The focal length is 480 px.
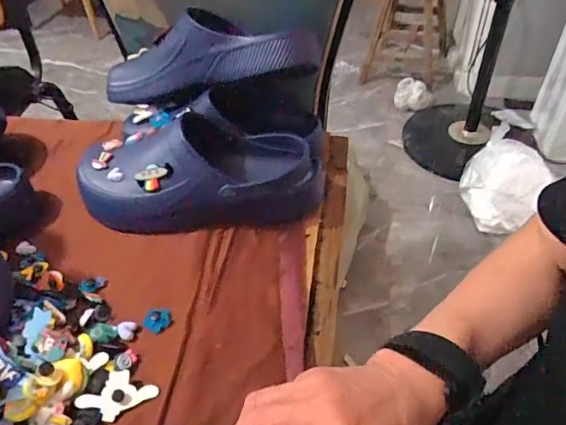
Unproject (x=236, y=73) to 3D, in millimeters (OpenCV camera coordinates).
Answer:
(-56, -167, 590)

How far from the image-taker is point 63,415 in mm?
394

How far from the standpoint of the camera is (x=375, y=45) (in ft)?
6.279

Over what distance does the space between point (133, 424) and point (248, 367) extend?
0.108 m

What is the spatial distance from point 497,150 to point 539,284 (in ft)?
3.453

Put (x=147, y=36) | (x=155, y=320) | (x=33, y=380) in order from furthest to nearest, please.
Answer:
(x=147, y=36)
(x=155, y=320)
(x=33, y=380)

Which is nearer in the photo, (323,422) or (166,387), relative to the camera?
(323,422)

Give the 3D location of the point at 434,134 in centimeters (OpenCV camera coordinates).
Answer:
(49.6, -25.2, 159.7)

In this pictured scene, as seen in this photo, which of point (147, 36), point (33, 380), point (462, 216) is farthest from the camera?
point (462, 216)

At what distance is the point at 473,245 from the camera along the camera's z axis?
1.314 meters

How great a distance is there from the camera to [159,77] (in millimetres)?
601

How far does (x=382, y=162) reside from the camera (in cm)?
150.4

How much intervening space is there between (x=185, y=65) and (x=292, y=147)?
161 millimetres

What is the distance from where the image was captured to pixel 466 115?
1668 mm

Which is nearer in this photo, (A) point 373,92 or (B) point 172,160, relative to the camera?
(B) point 172,160

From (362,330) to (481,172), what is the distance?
52.8cm

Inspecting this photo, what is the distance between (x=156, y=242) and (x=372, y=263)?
0.871m

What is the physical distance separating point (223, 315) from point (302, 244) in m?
0.122

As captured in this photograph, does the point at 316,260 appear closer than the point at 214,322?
No

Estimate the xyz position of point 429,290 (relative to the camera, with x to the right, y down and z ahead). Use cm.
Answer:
(37.7, 20.3, 124.2)

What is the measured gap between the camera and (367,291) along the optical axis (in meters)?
1.245

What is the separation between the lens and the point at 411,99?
5.496 feet

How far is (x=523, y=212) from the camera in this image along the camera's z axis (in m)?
1.263
